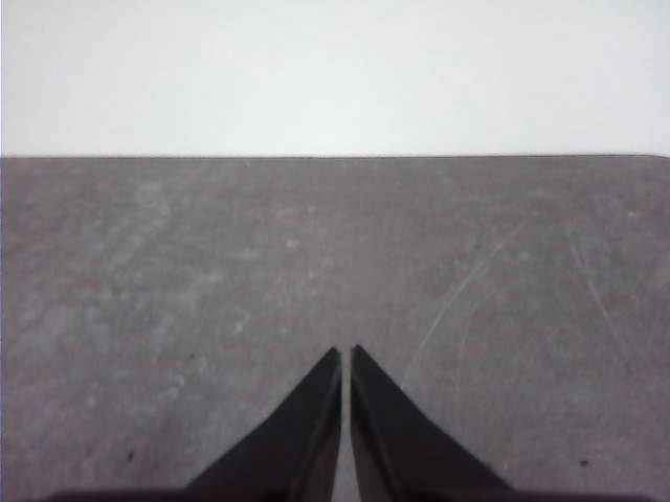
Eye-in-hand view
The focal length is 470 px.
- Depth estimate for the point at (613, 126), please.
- Approximately 703 millimeters.
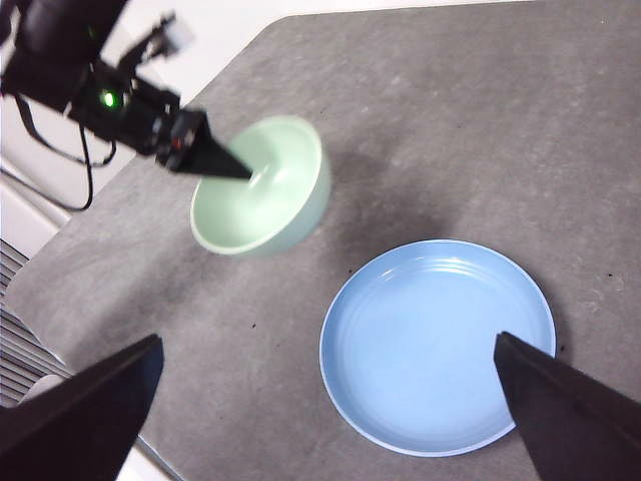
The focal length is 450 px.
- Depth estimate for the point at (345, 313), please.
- Approximately 441 millimeters.
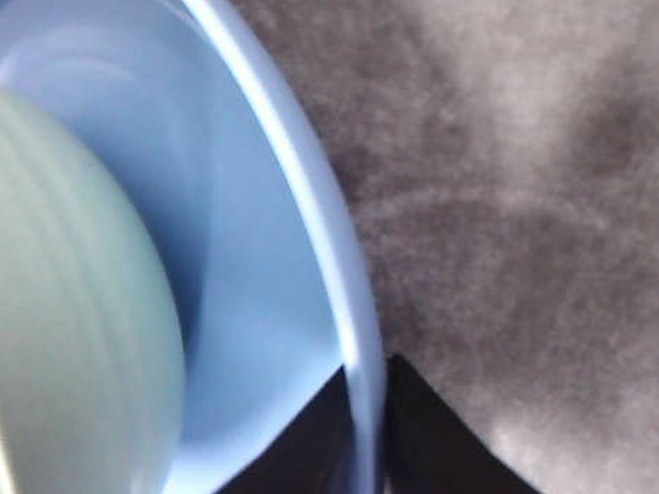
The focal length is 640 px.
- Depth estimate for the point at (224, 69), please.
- Approximately 120 millimeters.
